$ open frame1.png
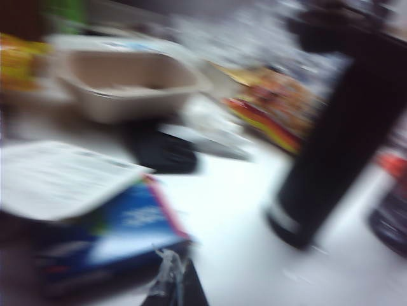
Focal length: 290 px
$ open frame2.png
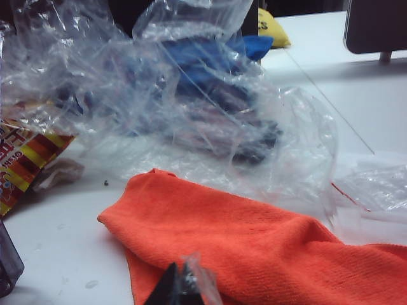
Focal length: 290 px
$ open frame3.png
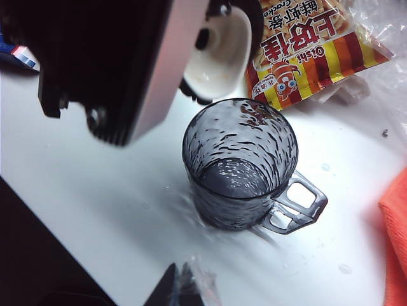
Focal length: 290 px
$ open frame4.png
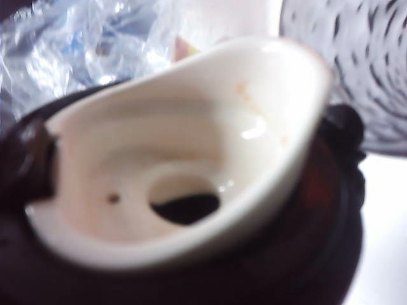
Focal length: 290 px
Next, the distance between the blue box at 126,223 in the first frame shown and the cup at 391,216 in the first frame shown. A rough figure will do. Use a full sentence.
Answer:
Going straight from the blue box at 126,223 in the first frame shown to the cup at 391,216 in the first frame shown covers 30 cm.
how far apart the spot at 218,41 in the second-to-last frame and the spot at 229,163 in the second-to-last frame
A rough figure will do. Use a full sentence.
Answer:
The spot at 218,41 in the second-to-last frame and the spot at 229,163 in the second-to-last frame are 14 cm apart.
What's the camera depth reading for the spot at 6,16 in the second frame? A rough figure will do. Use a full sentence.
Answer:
The camera is separated from the spot at 6,16 in the second frame by 43 cm.
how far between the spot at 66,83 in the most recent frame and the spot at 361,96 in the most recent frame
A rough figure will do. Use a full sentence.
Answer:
The distance from the spot at 66,83 in the most recent frame to the spot at 361,96 in the most recent frame is 22 cm.
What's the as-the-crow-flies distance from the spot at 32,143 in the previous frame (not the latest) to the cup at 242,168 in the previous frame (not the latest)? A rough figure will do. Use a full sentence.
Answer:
Between the spot at 32,143 in the previous frame (not the latest) and the cup at 242,168 in the previous frame (not the latest), the distance is 22 cm.
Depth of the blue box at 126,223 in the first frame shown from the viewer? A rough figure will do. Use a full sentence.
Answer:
The photo places the blue box at 126,223 in the first frame shown at a depth of 22 cm.
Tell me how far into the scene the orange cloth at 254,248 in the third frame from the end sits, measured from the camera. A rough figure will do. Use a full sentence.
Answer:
The camera is separated from the orange cloth at 254,248 in the third frame from the end by 23 cm.
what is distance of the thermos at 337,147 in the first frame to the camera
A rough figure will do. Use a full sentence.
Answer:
The thermos at 337,147 in the first frame has a depth from the camera of 24 cm.
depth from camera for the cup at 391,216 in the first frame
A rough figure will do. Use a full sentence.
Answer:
The scene depth at the cup at 391,216 in the first frame is 34 cm.
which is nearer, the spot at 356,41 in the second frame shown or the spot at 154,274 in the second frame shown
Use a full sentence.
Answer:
Comparing the spot at 356,41 in the second frame shown with the spot at 154,274 in the second frame shown, the nearer to the camera is the spot at 154,274 in the second frame shown.
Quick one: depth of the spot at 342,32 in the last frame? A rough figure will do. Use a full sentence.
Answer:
The depth of the spot at 342,32 in the last frame is 12 cm.
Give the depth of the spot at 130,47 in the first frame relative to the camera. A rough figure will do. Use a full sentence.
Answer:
The scene depth at the spot at 130,47 in the first frame is 49 cm.
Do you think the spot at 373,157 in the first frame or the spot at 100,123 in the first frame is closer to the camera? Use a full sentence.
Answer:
In the comparison between the spot at 373,157 in the first frame and the spot at 100,123 in the first frame, the closer to the camera is the spot at 373,157 in the first frame.
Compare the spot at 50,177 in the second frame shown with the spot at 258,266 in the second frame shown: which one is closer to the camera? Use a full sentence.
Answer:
Of the spot at 50,177 in the second frame shown and the spot at 258,266 in the second frame shown, the camera is closer to the spot at 258,266 in the second frame shown.
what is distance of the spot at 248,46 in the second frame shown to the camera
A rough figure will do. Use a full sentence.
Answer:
Along the camera's viewing axis, the spot at 248,46 in the second frame shown is 54 cm out.
